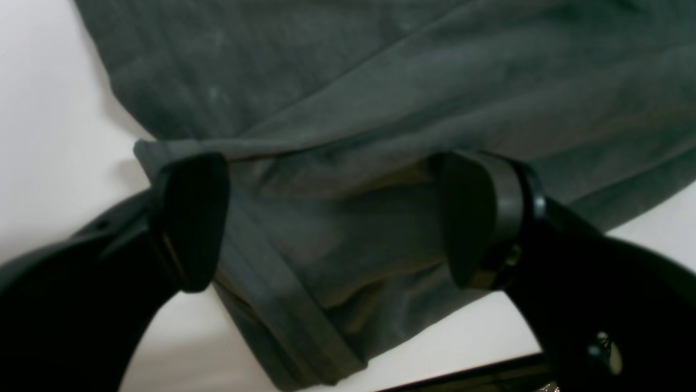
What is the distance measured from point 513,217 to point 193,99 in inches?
4.29

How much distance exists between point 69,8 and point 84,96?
0.117 ft

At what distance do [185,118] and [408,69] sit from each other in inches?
3.16

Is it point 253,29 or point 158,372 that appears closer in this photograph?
point 253,29

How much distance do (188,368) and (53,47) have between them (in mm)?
163

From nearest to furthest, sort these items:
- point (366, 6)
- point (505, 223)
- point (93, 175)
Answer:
point (505, 223) < point (366, 6) < point (93, 175)

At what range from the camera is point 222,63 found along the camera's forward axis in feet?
0.376

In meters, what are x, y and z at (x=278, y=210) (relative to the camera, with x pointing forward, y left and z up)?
(0.120, 0.026, -0.005)

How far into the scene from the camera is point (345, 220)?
0.119 meters

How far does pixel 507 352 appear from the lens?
5.44 inches

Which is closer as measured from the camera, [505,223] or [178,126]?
[505,223]

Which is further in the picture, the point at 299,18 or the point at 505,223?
the point at 299,18

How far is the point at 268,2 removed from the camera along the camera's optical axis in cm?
11.2

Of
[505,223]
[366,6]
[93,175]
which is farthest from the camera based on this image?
[93,175]

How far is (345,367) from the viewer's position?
0.133 m

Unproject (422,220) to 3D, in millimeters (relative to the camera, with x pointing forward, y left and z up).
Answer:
(115, -26, -8)

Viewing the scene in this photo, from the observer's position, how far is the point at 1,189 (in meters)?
0.159

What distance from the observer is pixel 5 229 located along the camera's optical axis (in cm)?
16.5

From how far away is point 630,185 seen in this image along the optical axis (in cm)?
11.0

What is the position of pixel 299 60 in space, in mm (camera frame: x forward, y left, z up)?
(111, 17, 46)

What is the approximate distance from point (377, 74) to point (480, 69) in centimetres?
3.3

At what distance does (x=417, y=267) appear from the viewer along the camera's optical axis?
0.118m

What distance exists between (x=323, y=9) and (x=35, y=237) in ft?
0.600
